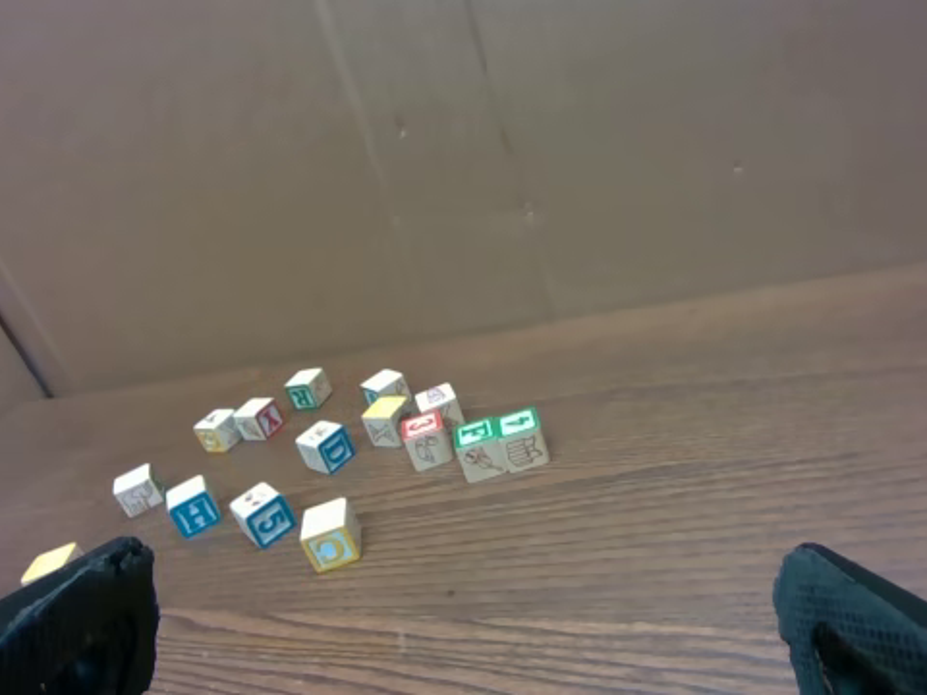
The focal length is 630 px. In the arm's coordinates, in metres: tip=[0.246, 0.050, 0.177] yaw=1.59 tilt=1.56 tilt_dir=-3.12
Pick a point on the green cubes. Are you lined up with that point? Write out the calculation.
Green cubes: pixel (503, 439)
Spot straight below the gripper: below the image
Offset right in the image ≈ -0.035 m
Offset up in the image ≈ 0.289 m
Image right, in the arm's axes = (cos(yaw), sin(yaw)) = (cos(1.59), sin(1.59)) = (-0.019, 1.000)
Image up, in the arm's axes = (-sin(yaw), cos(yaw)) = (-1.000, -0.019)
Move = offset right · image right + offset up · image up = -0.035 · (-0.019, 1.000) + 0.289 · (-1.000, -0.019) = (-0.288, -0.040) m
Target = tip + move = (0.246, 0.050) + (-0.288, -0.040) = (-0.042, 0.010) m
Distance to move = √((-0.288)² + (-0.040)²) = 0.291 m
Lined up (within 0.02 m)? 0.291 ≥ 0.02, so no
